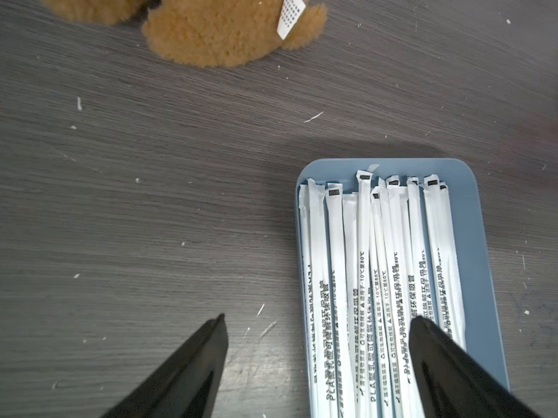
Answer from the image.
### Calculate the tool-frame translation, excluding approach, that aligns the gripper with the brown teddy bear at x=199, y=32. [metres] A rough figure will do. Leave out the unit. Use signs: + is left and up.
(0.08, 0.12)

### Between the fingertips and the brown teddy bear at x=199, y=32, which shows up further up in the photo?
the brown teddy bear at x=199, y=32

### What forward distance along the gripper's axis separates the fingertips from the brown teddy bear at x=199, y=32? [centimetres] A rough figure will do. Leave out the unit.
15

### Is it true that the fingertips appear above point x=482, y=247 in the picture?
no

